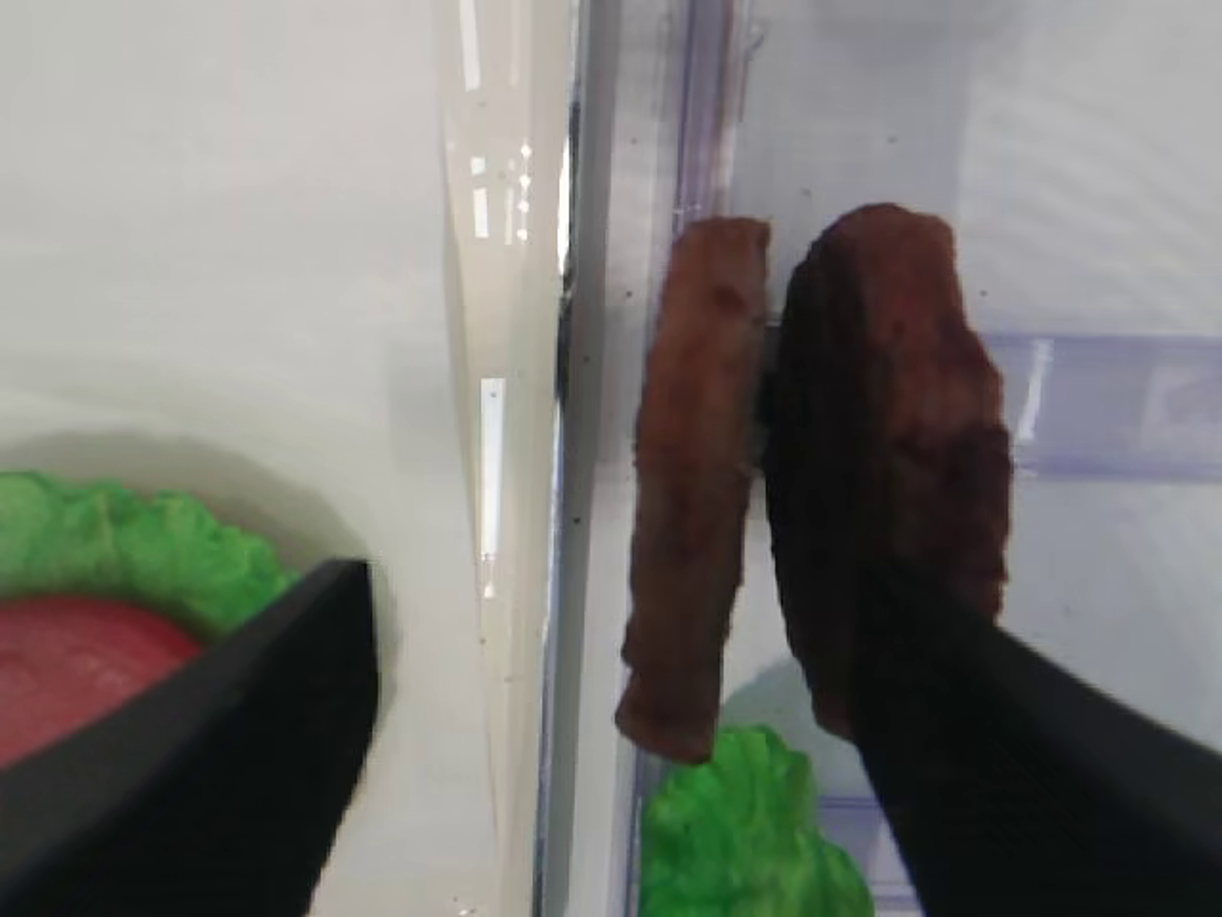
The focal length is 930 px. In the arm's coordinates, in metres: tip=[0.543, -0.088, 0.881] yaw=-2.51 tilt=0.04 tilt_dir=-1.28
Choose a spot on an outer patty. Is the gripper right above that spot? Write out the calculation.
Outer patty: pixel (888, 423)
Where the gripper would land: (611, 569)
Offset right in the picture ≈ 0.036 m
Offset up in the picture ≈ 0.024 m
Picture right, in the arm's axes = (cos(yaw), sin(yaw)) = (cos(-2.51), sin(-2.51)) = (-0.807, -0.590)
Picture up, in the arm's axes = (-sin(yaw), cos(yaw)) = (0.590, -0.807)
Move = offset right × picture right + offset up × picture up = 0.036 × (-0.807, -0.590) + 0.024 × (0.590, -0.807) = (-0.015, -0.041) m
New position = tip + move = (0.543, -0.088) + (-0.015, -0.041) = (0.528, -0.129) m
Distance to move = √((-0.015)² + (-0.041)²) = 0.044 m
Lined up (within 0.02 m)? 0.044 ≥ 0.02, so no
